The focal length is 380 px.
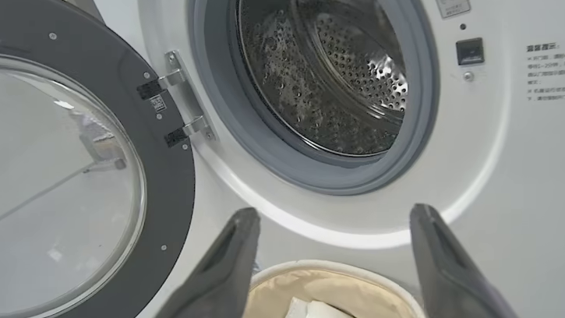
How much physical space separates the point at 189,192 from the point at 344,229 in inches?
9.07

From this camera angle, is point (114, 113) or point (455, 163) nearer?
point (455, 163)

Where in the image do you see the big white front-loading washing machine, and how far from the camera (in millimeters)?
(540,196), 320 millimeters

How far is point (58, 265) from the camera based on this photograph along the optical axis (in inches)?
19.63

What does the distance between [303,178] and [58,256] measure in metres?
0.314

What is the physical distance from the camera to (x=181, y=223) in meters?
0.573

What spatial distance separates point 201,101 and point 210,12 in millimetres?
131

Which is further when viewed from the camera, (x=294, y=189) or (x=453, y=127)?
(x=294, y=189)

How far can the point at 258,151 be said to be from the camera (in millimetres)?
556

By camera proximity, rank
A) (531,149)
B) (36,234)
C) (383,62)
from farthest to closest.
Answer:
(383,62), (36,234), (531,149)

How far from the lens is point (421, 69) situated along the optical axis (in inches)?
13.51

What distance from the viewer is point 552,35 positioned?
25.3 cm

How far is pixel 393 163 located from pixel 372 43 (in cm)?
36.0

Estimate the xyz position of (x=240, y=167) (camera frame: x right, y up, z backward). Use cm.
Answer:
(-6.4, -1.4, -60.8)

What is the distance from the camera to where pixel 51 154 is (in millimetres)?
473

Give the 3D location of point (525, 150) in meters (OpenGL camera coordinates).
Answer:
(0.209, 0.008, -0.307)

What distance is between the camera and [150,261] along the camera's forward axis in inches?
21.62

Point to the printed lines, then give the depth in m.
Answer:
[547,72], 0.267 m

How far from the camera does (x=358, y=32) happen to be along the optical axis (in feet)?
2.301
